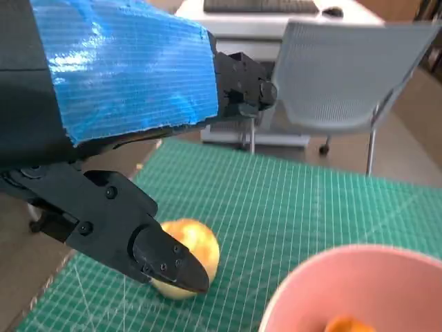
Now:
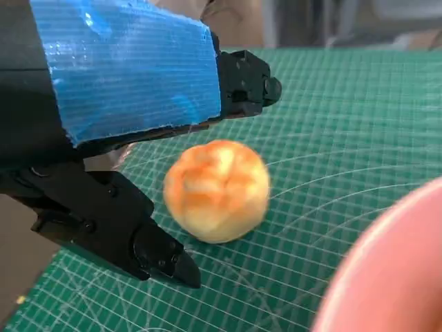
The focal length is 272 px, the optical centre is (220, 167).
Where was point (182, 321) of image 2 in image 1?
out of view
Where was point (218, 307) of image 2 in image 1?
out of view
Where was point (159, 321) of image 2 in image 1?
out of view
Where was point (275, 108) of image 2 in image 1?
[220, 195]
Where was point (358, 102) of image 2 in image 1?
[272, 196]
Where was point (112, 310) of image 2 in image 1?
out of view
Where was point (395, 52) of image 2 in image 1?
[296, 164]
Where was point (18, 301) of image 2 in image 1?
out of view
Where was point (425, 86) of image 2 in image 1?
[314, 190]
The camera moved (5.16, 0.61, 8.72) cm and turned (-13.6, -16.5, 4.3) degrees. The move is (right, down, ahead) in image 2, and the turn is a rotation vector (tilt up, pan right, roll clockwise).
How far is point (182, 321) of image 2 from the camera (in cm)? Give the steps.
Match in image 1: out of view, so can't triangulate
Depth by eye ≈ 17.6 cm
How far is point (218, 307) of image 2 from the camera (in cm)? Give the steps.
Match in image 1: out of view, so can't triangulate
Depth by eye ≈ 17.6 cm
